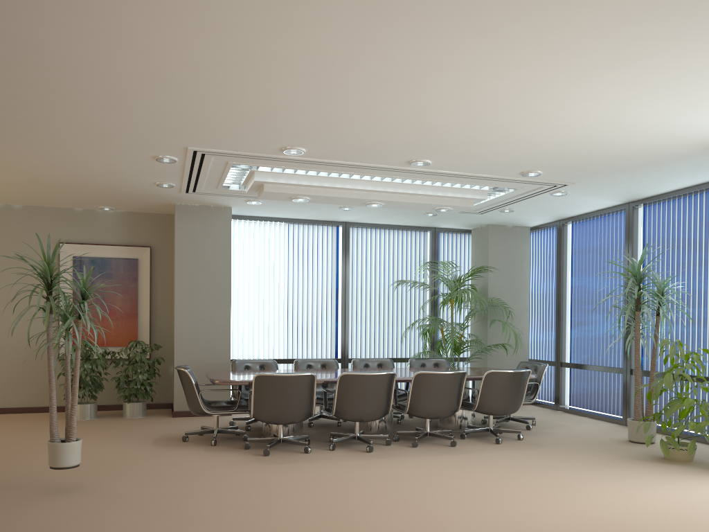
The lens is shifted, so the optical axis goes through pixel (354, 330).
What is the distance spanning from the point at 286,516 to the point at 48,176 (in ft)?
17.2

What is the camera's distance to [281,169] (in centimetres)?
683

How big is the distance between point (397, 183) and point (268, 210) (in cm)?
255

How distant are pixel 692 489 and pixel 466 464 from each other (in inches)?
75.8

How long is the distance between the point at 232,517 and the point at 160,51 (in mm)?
3092

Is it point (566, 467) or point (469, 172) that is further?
point (469, 172)

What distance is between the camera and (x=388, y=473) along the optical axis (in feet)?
18.2

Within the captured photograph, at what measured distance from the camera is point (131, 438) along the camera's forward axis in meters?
7.12

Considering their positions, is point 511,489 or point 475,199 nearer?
point 511,489

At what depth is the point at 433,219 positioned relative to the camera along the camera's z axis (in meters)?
9.77

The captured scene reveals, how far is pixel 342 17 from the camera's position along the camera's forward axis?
11.0 feet

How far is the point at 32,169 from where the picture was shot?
6.79 meters

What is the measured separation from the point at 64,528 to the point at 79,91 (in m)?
3.09

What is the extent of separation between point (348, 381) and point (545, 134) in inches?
119

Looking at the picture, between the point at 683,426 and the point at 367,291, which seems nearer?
the point at 683,426

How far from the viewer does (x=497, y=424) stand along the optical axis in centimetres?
798

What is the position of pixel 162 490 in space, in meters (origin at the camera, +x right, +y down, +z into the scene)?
(-1.55, 1.29, 4.91)

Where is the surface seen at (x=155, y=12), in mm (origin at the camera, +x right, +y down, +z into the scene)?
(-1084, -1732, 3326)

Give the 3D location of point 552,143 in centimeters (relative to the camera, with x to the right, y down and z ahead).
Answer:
(183, -173, 565)

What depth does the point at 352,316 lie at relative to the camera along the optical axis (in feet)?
33.8

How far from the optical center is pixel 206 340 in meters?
8.81

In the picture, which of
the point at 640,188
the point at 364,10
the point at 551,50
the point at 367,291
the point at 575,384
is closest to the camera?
the point at 364,10

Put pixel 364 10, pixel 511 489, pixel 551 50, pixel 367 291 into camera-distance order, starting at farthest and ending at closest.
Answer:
pixel 367 291 > pixel 511 489 > pixel 551 50 > pixel 364 10
